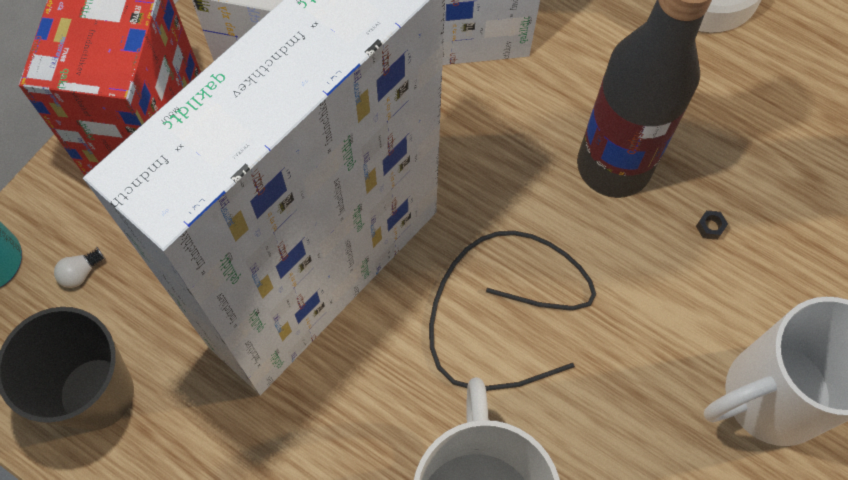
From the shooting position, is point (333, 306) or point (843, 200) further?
point (843, 200)

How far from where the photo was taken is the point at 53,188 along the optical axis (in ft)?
2.474

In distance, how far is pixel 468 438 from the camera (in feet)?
2.021

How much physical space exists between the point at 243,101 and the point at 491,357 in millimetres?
320

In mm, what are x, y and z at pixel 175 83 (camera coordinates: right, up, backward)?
(-176, 111, -686)

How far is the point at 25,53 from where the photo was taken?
1.127m

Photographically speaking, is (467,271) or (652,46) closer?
(652,46)

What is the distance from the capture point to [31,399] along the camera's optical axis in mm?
641

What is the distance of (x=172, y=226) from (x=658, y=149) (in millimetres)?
380

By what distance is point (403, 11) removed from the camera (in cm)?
47.7

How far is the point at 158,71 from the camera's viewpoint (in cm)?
64.8

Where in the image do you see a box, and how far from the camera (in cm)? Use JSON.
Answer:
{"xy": [105, 71], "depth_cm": 60.6}

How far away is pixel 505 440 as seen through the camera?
612mm

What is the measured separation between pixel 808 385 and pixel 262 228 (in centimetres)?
42.2

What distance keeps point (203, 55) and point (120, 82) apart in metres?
0.205

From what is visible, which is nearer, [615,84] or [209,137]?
[209,137]

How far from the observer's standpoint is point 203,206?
1.434 ft

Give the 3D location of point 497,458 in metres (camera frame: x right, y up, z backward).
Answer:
(0.051, -0.152, -0.674)

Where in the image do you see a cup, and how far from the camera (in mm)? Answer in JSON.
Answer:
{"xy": [65, 370], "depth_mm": 688}
